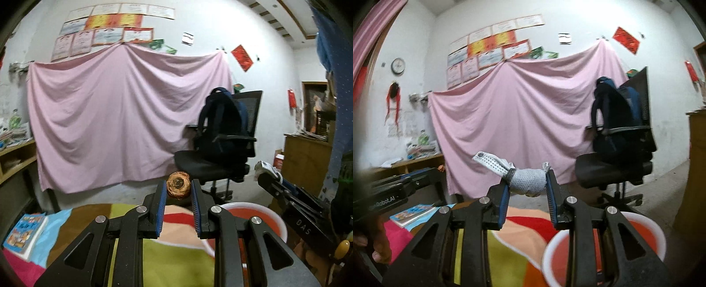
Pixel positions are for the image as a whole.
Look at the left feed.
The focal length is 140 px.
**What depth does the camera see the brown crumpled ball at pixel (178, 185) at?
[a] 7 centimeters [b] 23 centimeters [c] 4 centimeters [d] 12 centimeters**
[d] 12 centimeters

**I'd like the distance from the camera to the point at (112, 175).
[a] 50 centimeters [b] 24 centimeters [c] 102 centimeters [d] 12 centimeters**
[c] 102 centimeters

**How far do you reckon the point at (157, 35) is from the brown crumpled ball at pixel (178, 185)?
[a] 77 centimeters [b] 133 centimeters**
[b] 133 centimeters

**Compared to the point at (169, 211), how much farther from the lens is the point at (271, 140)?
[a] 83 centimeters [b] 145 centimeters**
[b] 145 centimeters

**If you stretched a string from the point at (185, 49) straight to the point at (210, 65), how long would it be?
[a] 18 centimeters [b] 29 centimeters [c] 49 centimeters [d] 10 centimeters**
[b] 29 centimeters

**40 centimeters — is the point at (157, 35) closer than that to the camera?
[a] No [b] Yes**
[a] No

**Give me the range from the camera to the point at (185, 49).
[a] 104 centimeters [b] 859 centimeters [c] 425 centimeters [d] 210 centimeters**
[a] 104 centimeters

